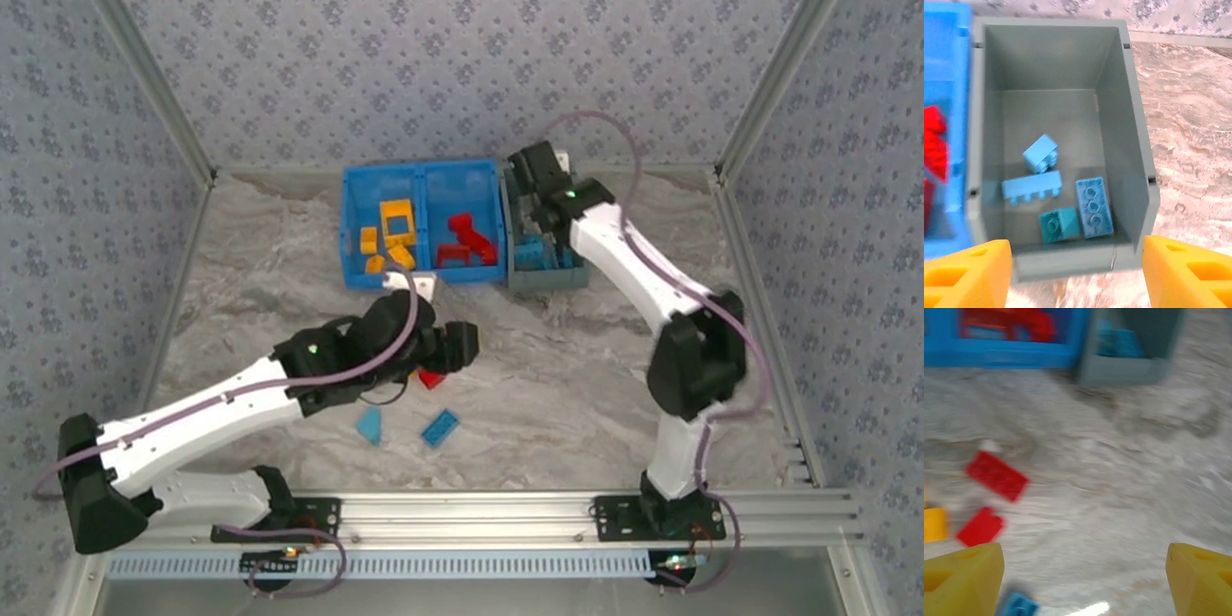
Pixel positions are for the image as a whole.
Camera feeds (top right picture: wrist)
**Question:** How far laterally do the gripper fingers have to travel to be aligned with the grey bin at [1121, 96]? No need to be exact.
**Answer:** right: 48 millimetres

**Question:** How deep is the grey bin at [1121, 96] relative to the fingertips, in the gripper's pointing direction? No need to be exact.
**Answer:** 187 millimetres

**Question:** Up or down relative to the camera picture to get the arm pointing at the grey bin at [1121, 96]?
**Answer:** up

